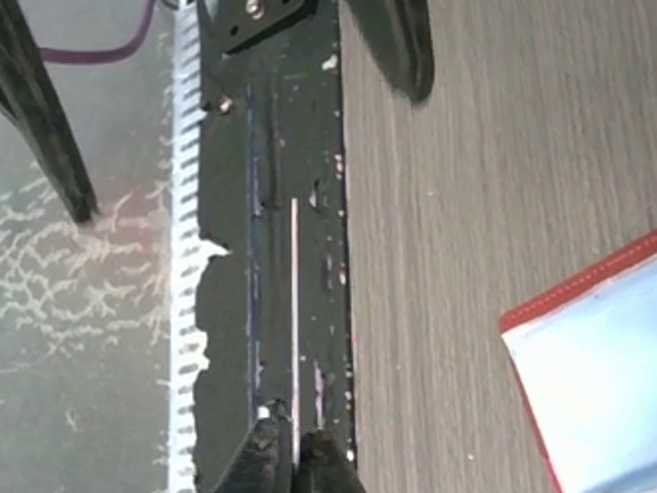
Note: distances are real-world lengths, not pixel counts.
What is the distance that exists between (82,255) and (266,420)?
0.693 feet

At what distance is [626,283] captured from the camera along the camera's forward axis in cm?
29.6

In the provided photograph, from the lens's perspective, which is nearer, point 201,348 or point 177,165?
point 201,348

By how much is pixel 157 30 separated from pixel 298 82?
0.146 m

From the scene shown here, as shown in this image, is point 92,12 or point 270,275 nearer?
point 270,275

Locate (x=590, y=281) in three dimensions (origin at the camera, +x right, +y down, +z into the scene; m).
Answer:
(0.095, 0.013, 0.313)

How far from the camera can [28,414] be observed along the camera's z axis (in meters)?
0.556

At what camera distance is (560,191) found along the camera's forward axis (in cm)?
33.6

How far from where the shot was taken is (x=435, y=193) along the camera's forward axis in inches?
14.88

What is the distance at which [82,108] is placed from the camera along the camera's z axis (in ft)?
1.977

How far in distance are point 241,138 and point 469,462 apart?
225 mm

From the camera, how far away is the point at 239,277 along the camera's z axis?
44.5 cm

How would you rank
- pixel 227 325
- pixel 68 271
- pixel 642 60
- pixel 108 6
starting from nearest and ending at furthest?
pixel 642 60 < pixel 227 325 < pixel 68 271 < pixel 108 6

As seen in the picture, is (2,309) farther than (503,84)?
Yes

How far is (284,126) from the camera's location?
1.497 feet

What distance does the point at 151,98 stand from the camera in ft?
1.782

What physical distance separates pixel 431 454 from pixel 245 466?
235mm

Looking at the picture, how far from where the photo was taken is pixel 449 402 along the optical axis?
0.344 meters

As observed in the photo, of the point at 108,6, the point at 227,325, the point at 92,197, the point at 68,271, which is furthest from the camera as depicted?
the point at 108,6

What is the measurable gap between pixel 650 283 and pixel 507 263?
65 mm

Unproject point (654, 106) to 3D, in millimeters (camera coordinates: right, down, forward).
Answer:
(118, -50, 319)

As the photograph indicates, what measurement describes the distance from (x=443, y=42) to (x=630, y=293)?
0.513 ft

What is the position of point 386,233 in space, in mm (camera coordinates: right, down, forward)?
(26, -5, 391)
